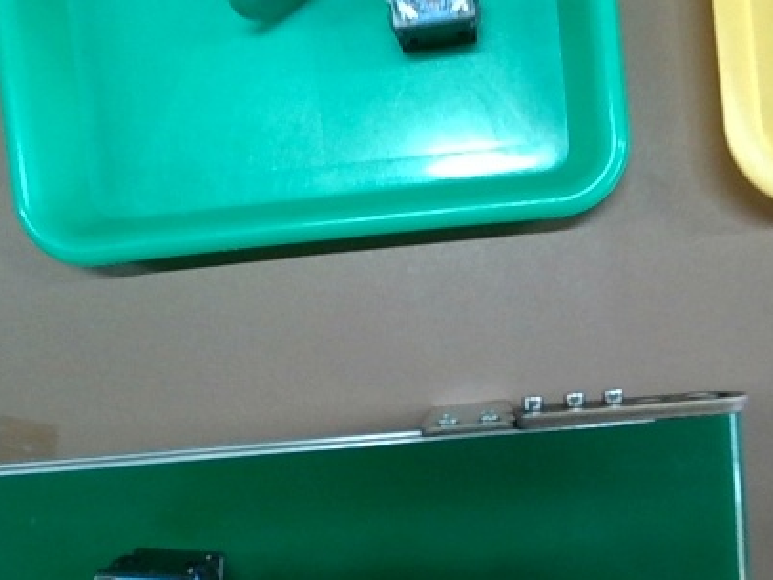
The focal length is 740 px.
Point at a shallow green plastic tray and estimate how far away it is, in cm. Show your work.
Position in the image: (176, 128)
Edge pixels: (0, 86), (616, 36)
Span in pixels = √((616 − 0)² + (86 − 36)²) = 618 px
True span ≈ 25.1 cm
Distance from the camera = focal length × true span / span in pixels = 740 × 25.1 / 618 = 30.1 cm
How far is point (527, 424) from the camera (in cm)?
25.6
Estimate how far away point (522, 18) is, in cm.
31.3
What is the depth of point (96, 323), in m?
0.329
